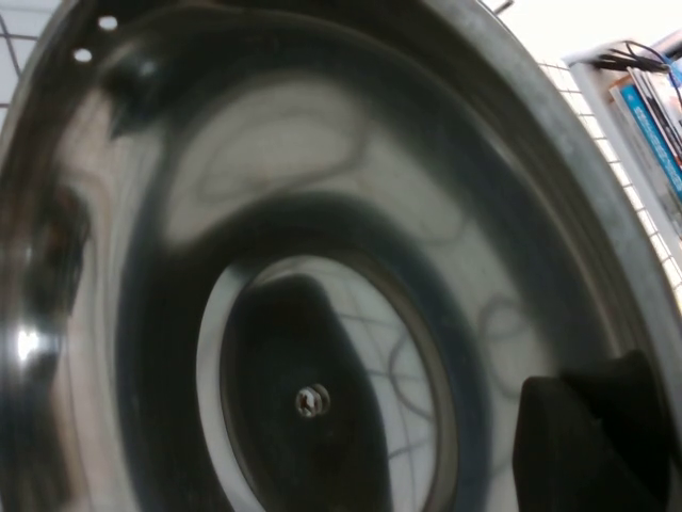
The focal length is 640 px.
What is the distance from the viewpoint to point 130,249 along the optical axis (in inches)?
5.84

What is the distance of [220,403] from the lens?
162 mm

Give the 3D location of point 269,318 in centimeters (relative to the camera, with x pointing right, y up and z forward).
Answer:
(-1.7, -1.3, 16.1)

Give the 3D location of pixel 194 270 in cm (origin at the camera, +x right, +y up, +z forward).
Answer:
(-3.4, -0.1, 15.6)

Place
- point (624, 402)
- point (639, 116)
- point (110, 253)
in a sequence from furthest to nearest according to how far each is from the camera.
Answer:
point (639, 116) > point (110, 253) > point (624, 402)

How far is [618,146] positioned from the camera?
40.42 inches

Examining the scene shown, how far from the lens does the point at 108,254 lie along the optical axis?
147mm

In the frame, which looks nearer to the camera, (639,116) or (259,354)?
(259,354)

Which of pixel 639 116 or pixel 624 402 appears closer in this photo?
pixel 624 402

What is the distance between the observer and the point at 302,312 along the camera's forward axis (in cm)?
15.7

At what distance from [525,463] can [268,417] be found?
73mm

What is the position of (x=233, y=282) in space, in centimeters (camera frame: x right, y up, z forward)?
(-2.6, -0.4, 16.0)

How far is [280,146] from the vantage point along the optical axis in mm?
137

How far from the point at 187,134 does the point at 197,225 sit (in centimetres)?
2.2

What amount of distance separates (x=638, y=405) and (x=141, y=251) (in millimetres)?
107

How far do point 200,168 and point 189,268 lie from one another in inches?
1.01

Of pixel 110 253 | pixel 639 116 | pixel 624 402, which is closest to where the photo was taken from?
pixel 624 402

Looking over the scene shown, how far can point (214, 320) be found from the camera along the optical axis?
0.162m

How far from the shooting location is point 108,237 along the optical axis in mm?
145

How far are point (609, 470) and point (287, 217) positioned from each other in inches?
3.50

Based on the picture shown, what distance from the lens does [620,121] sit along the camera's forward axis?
3.532 feet

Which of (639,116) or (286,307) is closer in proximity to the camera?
(286,307)
